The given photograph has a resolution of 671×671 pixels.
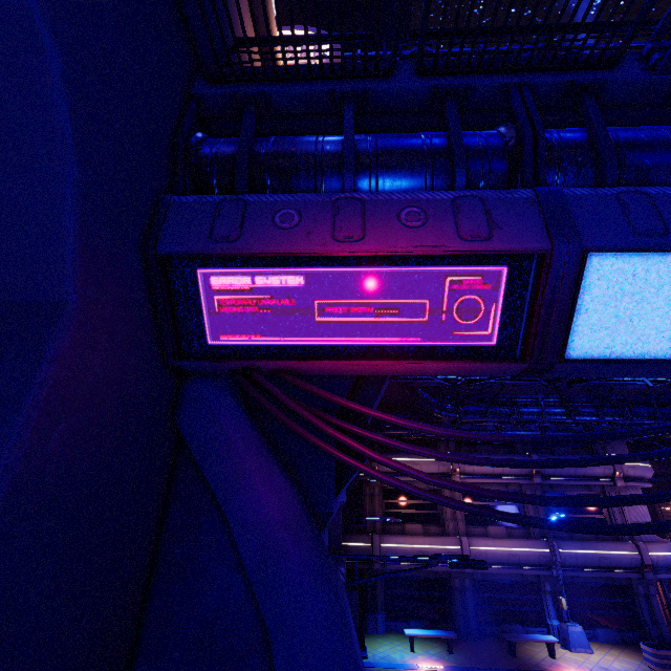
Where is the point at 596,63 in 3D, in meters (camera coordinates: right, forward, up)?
(3.80, 4.89, 3.97)

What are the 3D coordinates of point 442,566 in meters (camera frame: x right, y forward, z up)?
(6.12, 19.11, -13.17)

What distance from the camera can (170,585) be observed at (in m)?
4.17

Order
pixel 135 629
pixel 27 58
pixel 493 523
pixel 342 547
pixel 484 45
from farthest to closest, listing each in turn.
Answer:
pixel 493 523 → pixel 342 547 → pixel 484 45 → pixel 135 629 → pixel 27 58

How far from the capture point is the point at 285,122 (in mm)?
5602

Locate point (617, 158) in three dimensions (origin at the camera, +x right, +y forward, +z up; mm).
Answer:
(3733, 4449, 2343)

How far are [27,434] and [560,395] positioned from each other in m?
17.9

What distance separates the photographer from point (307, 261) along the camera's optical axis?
4090 millimetres

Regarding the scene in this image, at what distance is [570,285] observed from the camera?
3.96 metres

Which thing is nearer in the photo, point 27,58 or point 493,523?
point 27,58

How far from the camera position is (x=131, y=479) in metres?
3.86

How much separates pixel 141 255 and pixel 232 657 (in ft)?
15.8

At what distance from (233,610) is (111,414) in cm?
277

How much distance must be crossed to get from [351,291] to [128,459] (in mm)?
3235

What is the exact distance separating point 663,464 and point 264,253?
1511 inches

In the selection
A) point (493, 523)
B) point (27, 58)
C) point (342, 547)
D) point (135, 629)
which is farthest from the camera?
point (493, 523)

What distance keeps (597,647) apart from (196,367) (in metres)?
25.3

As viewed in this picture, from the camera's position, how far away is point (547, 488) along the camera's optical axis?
832 inches

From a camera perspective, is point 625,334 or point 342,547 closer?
point 625,334

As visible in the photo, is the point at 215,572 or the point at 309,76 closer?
the point at 215,572

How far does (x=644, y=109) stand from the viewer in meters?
5.29

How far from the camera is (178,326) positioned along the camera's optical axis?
445 cm

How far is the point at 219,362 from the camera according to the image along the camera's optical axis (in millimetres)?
4488
